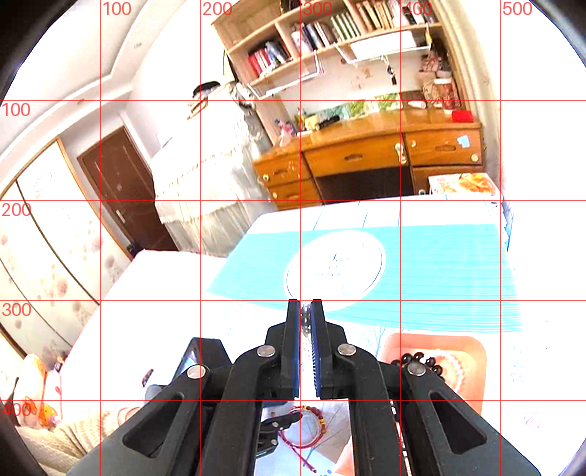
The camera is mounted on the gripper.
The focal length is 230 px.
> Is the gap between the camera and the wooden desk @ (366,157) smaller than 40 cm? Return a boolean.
False
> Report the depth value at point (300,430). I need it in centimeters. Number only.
22.0
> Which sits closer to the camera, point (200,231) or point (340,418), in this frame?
point (340,418)
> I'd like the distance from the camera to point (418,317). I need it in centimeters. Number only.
27.7
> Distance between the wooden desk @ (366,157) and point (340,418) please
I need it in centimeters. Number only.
95.2
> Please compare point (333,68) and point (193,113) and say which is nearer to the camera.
point (333,68)
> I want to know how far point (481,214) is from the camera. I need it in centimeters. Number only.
35.0
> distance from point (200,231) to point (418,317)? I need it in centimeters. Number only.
185.6
